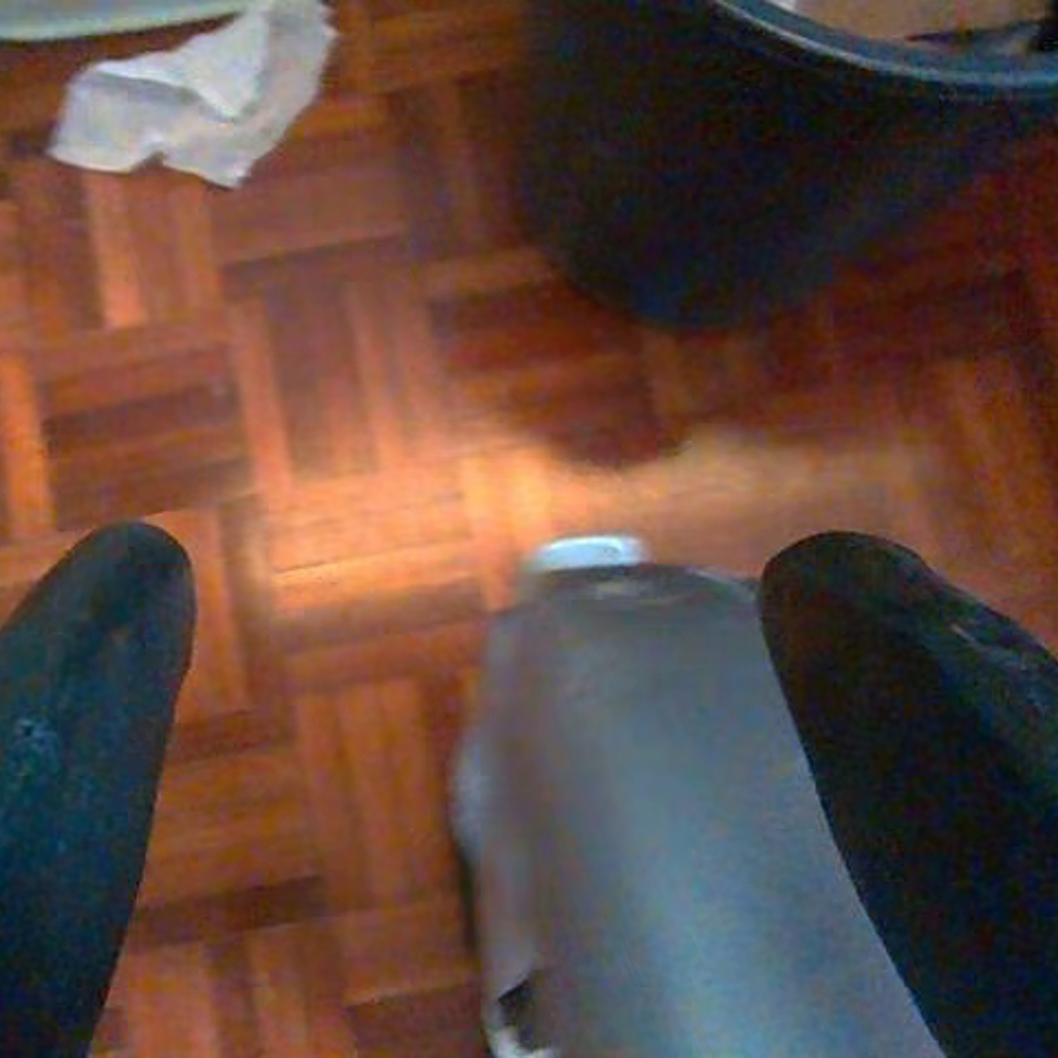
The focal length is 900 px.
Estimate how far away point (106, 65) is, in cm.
61.9
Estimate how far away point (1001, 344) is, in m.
0.618
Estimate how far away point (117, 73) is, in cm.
61.9
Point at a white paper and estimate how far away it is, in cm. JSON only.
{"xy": [212, 104], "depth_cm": 62.1}
